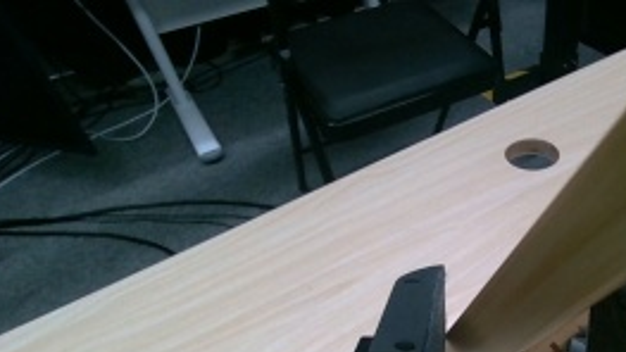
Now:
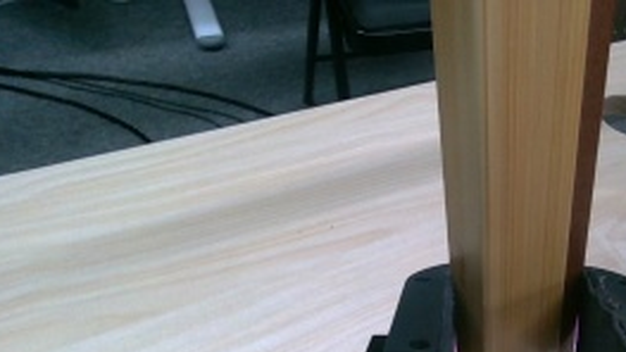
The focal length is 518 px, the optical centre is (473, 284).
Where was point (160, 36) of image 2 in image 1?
[168, 161]
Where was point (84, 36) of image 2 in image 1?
[105, 176]
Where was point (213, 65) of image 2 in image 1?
[216, 175]
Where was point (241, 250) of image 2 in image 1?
[248, 317]
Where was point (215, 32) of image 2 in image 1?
[213, 147]
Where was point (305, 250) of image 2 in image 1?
[293, 307]
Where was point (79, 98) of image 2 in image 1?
[109, 229]
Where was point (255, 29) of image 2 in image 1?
[248, 136]
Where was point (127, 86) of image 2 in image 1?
[147, 210]
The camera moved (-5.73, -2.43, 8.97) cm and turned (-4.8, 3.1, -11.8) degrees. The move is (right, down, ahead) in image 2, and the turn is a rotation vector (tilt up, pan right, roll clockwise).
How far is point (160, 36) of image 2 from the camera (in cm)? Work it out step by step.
Same point in image 1: (168, 161)
Lens distortion: small
Corrected for the turn = (168, 161) rotated by (4.8, -3.1, 11.8) degrees = (158, 42)
Parallax in y = 42 − 36 = 6 px, too small to triangulate
Depth ≈ 138.7 cm
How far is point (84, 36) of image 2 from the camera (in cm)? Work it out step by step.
Same point in image 1: (105, 176)
Lens distortion: small
Corrected for the turn = (105, 176) rotated by (4.8, -3.1, 11.8) degrees = (87, 43)
Parallax in y = 43 − 36 = 7 px, too small to triangulate
Depth ≈ 134.1 cm
